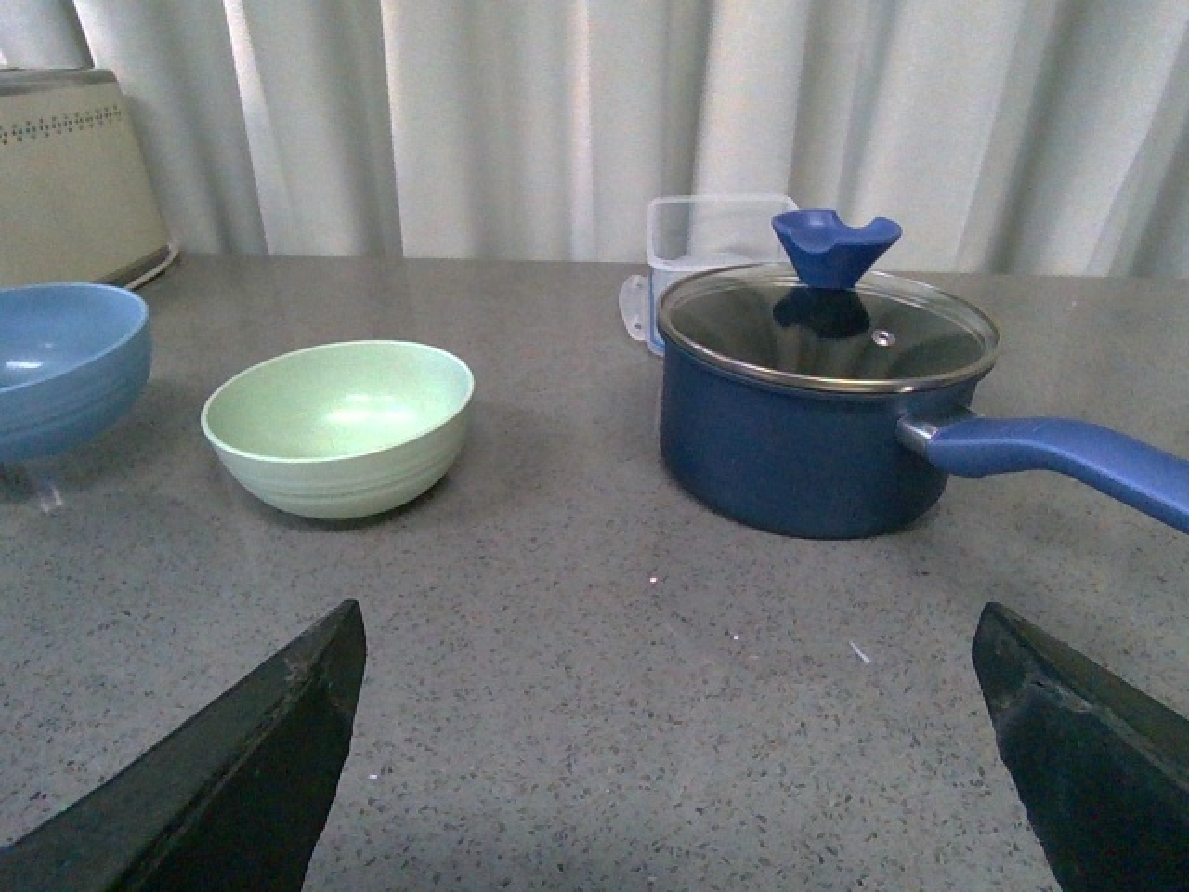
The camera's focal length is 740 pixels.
The blue bowl located at column 88, row 380 needs to end up where the green bowl located at column 337, row 432 is; how far left/right, up/down and forward/back should it go by the camera's axes? Report lengths in millimeters. Roughly is fine. right 89 mm; down 22 mm; forward 89 mm
From this view, does the green bowl located at column 337, row 432 appear wider than 290 mm? Answer yes or no. no
